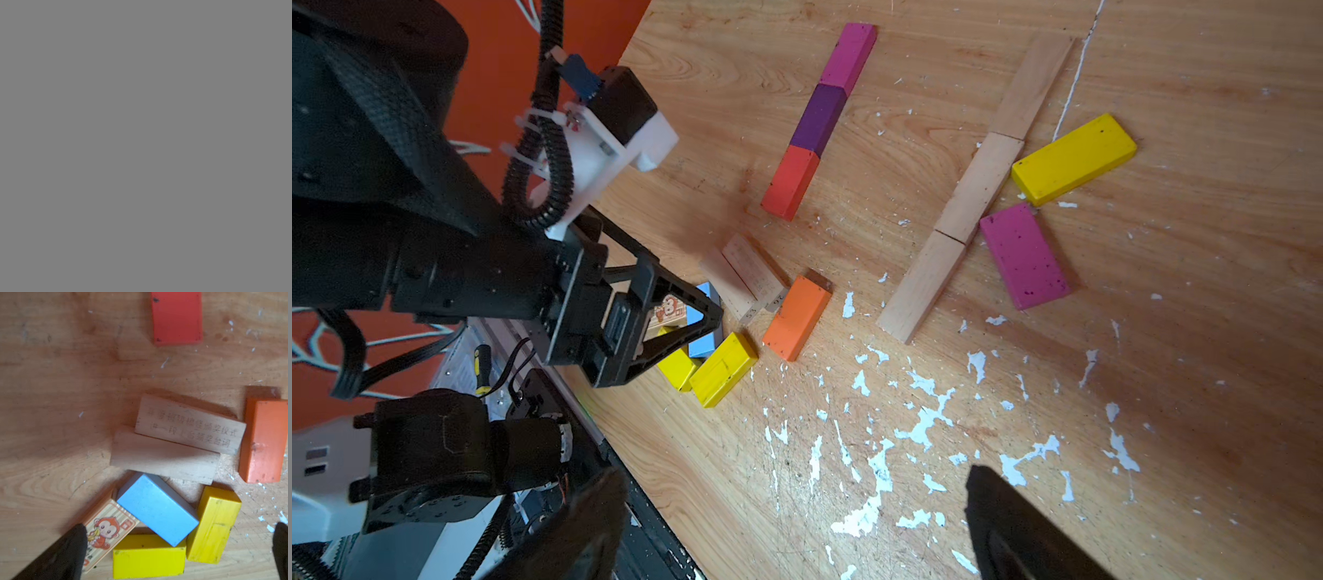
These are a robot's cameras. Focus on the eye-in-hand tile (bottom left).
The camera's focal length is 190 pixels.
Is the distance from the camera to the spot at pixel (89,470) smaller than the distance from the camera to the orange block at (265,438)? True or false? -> false
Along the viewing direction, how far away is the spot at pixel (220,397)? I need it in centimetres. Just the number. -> 12.9
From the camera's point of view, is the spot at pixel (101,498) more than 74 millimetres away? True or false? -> true
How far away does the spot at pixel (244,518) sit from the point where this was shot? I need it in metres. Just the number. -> 0.157
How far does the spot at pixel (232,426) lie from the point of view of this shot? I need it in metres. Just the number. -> 0.121
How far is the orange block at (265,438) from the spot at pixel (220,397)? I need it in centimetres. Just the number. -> 4.3
